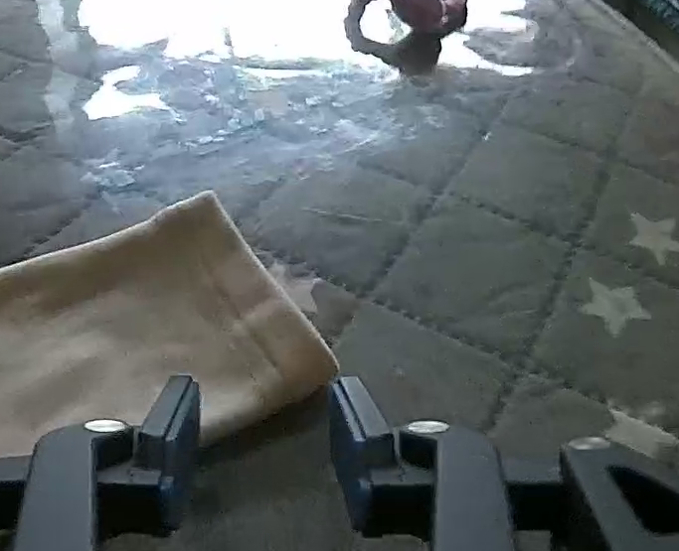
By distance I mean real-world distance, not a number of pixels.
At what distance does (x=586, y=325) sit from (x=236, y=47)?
0.681ft

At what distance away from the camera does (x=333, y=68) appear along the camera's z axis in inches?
12.32

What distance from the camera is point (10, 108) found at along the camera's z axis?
0.29m

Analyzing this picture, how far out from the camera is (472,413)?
189 mm

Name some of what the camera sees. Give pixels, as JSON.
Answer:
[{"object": "pink ring toy", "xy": [408, 1]}]

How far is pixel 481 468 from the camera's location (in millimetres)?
85

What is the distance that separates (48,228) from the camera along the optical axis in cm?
23.8

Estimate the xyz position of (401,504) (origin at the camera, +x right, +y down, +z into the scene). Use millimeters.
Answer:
(8, 30, 92)

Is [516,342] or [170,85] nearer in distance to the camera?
[516,342]

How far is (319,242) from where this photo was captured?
9.24 inches

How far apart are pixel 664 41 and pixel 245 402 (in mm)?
1384

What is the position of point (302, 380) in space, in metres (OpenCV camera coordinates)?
(-0.008, 0.024, 0.170)

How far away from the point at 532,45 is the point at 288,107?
0.418 feet

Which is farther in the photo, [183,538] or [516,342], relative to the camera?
[516,342]

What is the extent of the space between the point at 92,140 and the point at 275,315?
0.479 feet

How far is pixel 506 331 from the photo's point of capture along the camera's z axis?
8.21 inches

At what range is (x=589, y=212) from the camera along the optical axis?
24.5cm

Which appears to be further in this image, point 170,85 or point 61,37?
point 61,37
